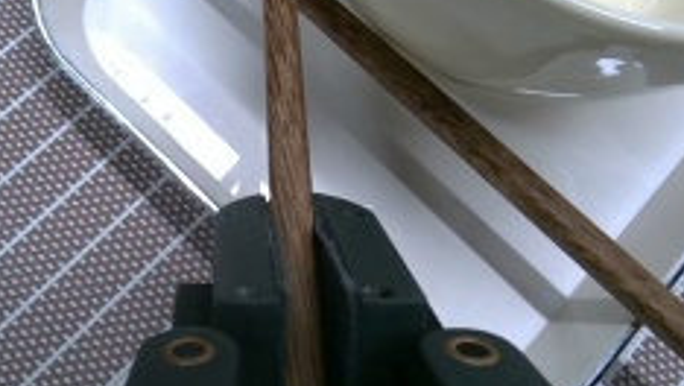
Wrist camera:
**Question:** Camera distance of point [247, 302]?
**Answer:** 3.0 in.

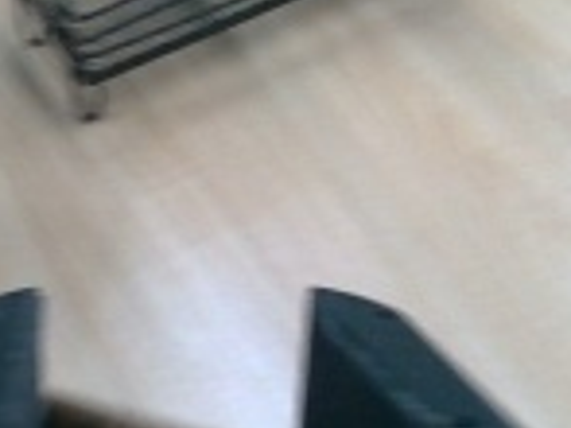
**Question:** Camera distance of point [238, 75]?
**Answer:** 16.0 in.

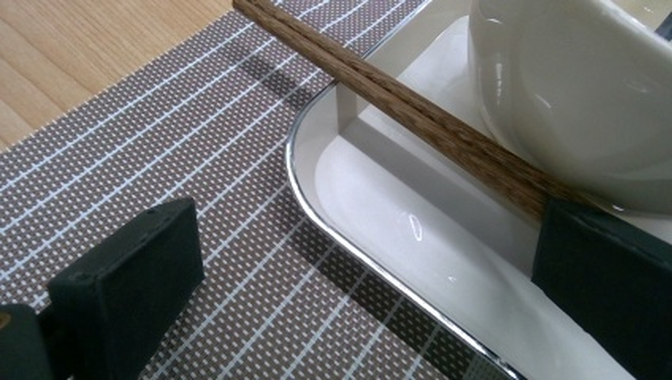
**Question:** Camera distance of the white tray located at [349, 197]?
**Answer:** 4.5 in.

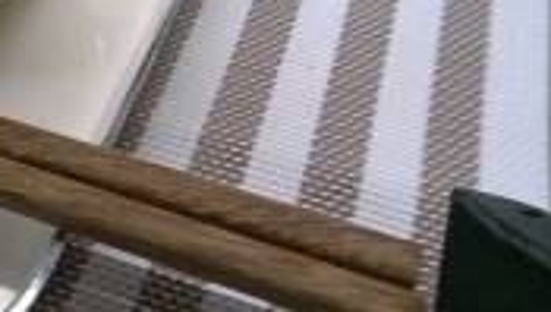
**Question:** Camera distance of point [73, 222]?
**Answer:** 4.0 in.

